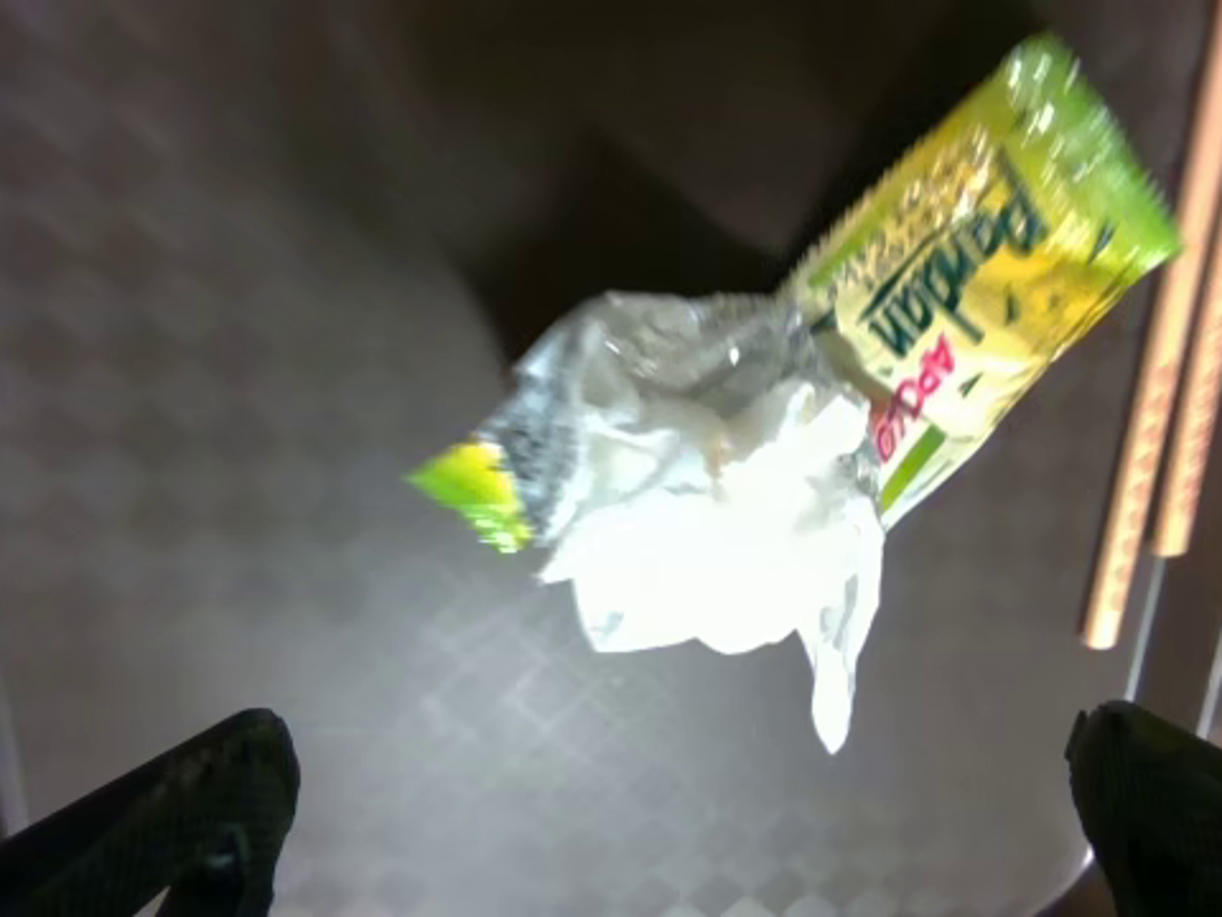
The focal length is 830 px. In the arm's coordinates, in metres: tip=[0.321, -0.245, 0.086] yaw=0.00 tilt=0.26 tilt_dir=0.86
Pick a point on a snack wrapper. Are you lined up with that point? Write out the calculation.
Snack wrapper: at (1004, 233)
Spot straight below the gripper: (625, 569)
Gap right in the image ~ 0.078 m
Gap up in the image ~ 0.060 m
Image right, in the arm's axes = (cos(yaw), sin(yaw)) = (cos(0.00), sin(0.00)) = (1.000, 0.000)
Image up, in the arm's axes = (-sin(yaw), cos(yaw)) = (0.000, 1.000)
Move = gap right * image right + gap up * image up = 0.078 * (1.000, 0.000) + 0.060 * (0.000, 1.000) = (0.078, 0.060) m
Goal = tip + move = (0.321, -0.245) + (0.078, 0.060) = (0.399, -0.185) m
Length of the move = sqrt(0.078**2 + 0.060**2) = 0.098 m
Lined up (within 0.02 m)? 0.098 >= 0.02, so no
